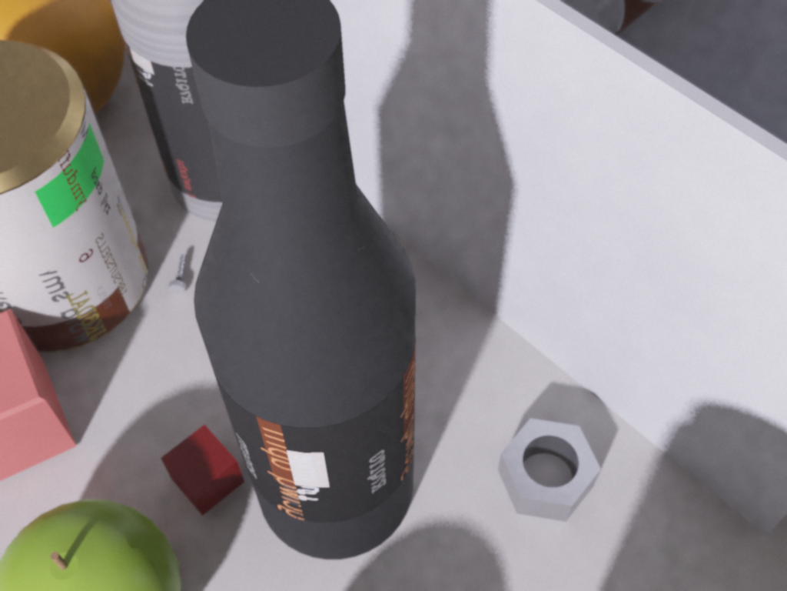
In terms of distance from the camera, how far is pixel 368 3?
13.88 inches

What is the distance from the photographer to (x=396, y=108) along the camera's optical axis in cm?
38.3

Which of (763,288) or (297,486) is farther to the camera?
(297,486)

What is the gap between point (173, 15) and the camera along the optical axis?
1.178 feet

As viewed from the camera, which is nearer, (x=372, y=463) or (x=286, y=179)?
(x=286, y=179)

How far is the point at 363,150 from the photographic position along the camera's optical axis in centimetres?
42.6

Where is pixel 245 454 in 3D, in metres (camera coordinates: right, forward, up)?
(-0.047, 0.322, -0.050)

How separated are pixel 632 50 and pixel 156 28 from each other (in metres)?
0.175

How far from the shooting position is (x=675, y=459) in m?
0.393

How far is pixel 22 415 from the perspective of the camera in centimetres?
36.5

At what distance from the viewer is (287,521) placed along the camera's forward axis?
0.351 metres

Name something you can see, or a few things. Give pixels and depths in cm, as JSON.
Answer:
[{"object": "nut", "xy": [558, 445], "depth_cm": 38.8}, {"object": "bottle", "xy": [302, 282], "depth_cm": 23.8}]

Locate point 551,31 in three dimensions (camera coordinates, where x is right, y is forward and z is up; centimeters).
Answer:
(4.5, 29.1, 7.5)

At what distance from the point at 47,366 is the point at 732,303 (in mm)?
272

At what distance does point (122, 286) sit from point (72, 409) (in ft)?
0.174

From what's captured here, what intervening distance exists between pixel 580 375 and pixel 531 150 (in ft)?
0.367

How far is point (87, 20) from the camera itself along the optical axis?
1.452 ft

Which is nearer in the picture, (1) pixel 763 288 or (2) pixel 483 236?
(1) pixel 763 288
